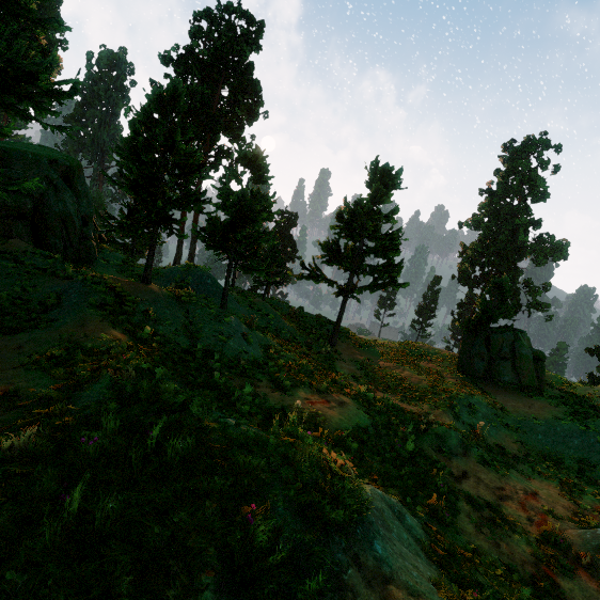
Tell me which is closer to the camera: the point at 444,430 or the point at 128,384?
the point at 128,384

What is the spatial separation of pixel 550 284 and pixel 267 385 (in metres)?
57.4

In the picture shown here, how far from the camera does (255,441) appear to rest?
427cm

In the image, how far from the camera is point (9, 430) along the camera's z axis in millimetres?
4511

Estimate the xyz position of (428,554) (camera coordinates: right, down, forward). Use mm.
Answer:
(2083, 4129, 5546)

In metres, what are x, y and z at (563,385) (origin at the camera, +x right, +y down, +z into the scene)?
(16.42, 5.38, 21.35)

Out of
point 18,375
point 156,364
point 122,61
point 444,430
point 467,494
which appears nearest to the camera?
point 18,375

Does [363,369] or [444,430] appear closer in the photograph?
[444,430]

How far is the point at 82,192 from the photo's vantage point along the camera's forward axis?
15.3 metres

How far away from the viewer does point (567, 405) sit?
1875cm

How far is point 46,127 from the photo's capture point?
25.1 ft

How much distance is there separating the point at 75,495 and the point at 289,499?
1.94 m

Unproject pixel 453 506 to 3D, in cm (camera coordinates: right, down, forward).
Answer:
(379, 512, 847)

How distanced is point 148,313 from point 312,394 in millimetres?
5655

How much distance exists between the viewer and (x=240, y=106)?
28.4m

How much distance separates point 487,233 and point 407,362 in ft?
133

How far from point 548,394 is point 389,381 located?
9.91 metres

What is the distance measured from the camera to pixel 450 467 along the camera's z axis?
10843mm

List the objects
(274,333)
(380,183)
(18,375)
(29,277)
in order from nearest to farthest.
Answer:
(18,375) → (29,277) → (274,333) → (380,183)

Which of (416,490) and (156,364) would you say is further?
(416,490)

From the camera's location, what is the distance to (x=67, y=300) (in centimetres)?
968

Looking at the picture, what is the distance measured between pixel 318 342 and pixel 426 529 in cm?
1460

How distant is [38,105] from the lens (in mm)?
6942
